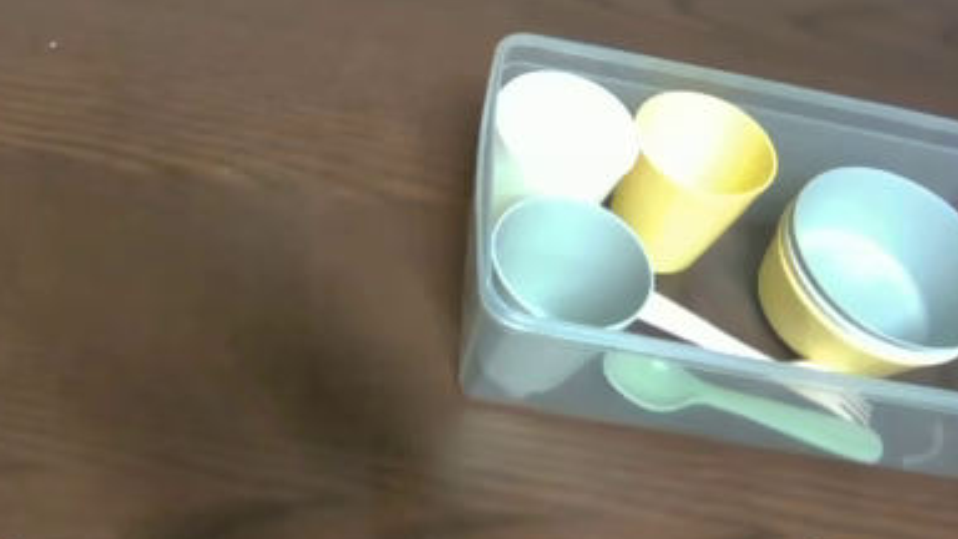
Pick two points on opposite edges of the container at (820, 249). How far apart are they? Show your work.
True size ≈ 19.7 cm
Edges: (787, 450), (846, 99)
Size in the image = sqrt((846 - 787)^2 + (450 - 99)^2) = 356 px
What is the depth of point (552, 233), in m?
0.403
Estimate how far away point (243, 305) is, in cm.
43.8
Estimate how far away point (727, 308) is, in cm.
48.0
